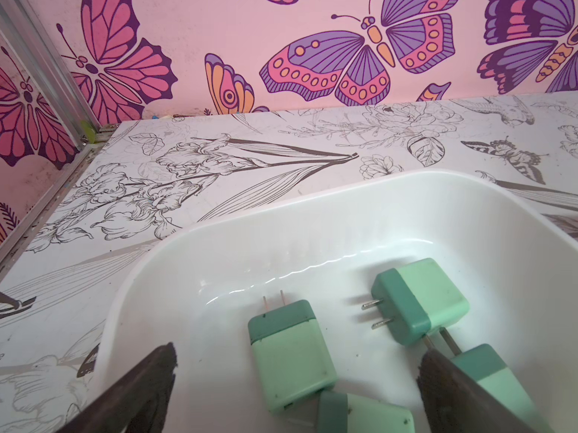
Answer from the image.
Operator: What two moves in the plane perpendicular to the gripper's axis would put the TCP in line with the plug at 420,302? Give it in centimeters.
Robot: Right by 7.7 cm, then down by 2.7 cm.
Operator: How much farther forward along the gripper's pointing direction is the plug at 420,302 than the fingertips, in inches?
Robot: Approximately 2.2 in.
